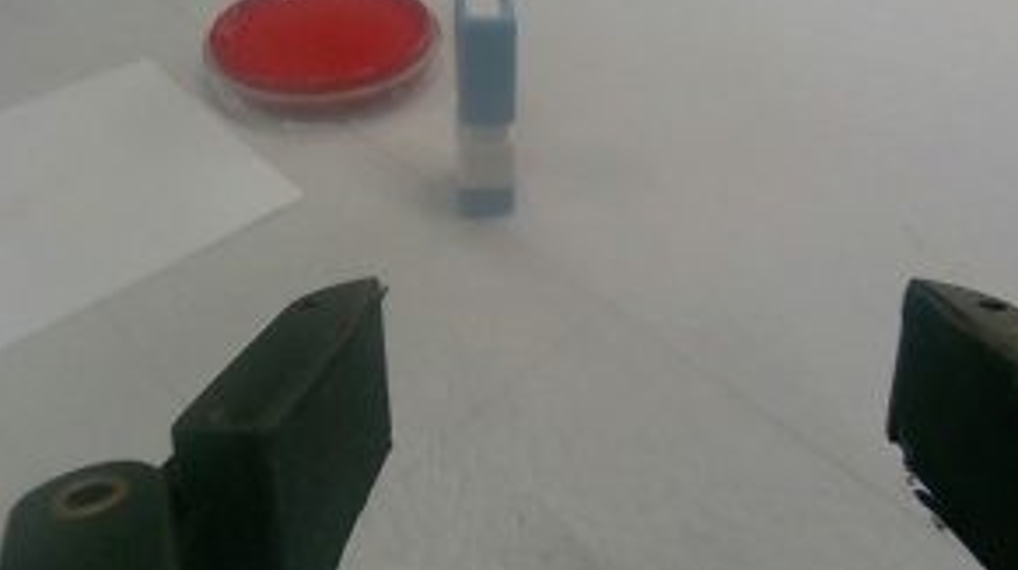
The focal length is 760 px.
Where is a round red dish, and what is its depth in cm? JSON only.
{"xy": [320, 36], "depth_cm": 26.5}
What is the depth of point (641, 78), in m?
0.28
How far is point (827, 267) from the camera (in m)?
0.21
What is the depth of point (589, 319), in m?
0.20
